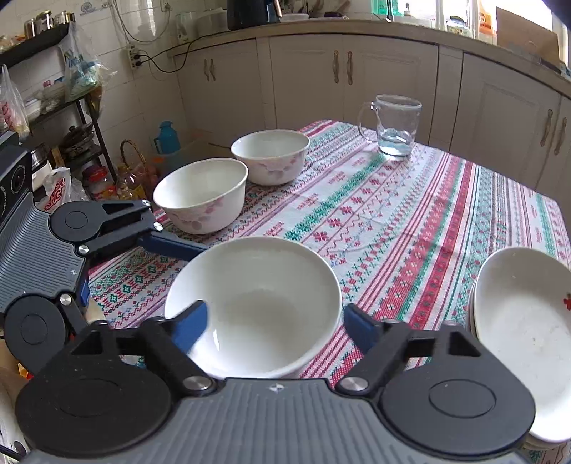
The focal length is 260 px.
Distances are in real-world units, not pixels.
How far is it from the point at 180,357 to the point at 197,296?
10.5 cm

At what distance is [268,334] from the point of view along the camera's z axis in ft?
0.558

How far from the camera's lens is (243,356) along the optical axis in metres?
0.157

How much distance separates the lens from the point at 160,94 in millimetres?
1454

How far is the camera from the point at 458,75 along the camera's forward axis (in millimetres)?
596

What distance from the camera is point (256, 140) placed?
0.387m

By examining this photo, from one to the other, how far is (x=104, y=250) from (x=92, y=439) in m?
0.152

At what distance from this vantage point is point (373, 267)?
24.2cm

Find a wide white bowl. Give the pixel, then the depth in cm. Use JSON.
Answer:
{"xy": [257, 299], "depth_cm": 18.1}

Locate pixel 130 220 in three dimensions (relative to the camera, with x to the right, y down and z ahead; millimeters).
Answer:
(-115, -20, 188)

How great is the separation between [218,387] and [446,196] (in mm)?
382

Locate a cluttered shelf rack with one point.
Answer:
(53,106)

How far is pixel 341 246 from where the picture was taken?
10.49 inches

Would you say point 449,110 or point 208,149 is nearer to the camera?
point 449,110

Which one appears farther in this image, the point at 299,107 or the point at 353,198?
the point at 299,107

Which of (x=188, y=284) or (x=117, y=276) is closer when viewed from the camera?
(x=188, y=284)

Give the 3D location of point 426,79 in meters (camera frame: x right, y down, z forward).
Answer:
(0.525, -0.585, 0.685)

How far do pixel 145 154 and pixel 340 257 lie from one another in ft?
5.648

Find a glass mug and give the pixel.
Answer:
[394,125]

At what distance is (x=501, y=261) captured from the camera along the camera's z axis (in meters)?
0.175
